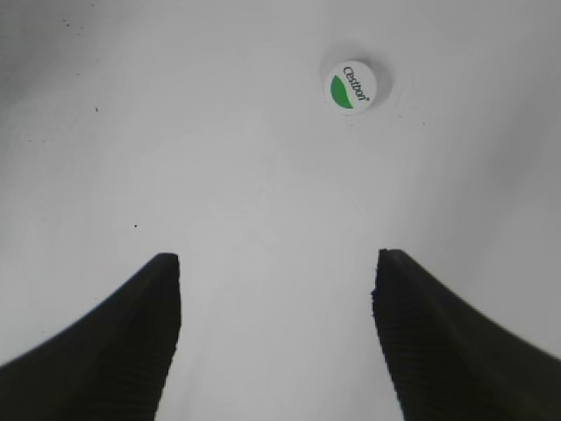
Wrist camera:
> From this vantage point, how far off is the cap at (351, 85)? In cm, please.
24.3 centimeters
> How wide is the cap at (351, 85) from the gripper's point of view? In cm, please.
3.0 centimeters
